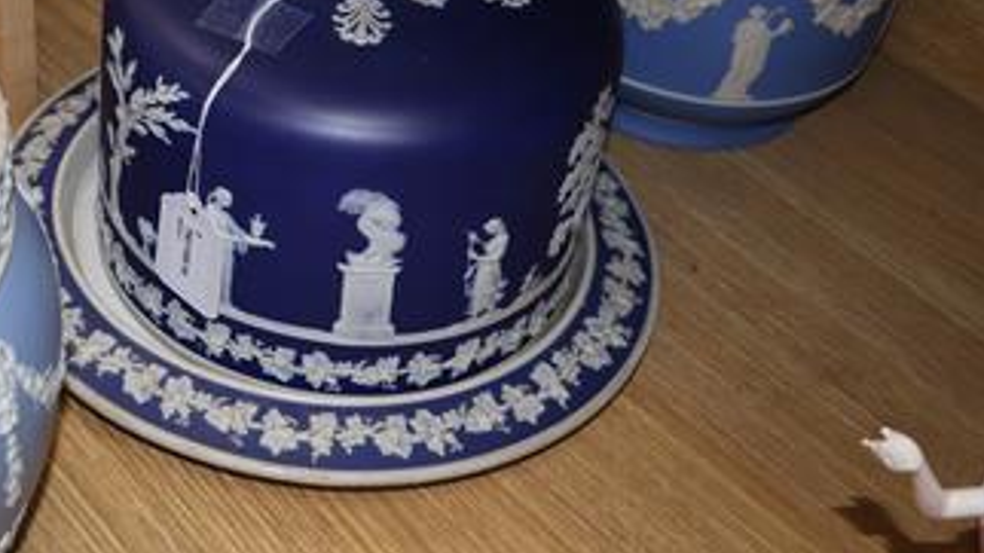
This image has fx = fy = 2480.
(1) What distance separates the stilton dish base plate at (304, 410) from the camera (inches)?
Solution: about 39.8 inches
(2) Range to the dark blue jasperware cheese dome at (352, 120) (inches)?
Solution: about 37.0 inches
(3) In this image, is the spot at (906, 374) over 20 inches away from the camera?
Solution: yes
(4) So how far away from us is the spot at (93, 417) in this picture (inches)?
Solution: about 41.3 inches
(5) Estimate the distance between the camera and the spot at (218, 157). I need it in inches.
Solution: about 38.1 inches
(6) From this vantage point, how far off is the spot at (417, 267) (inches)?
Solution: about 38.3 inches
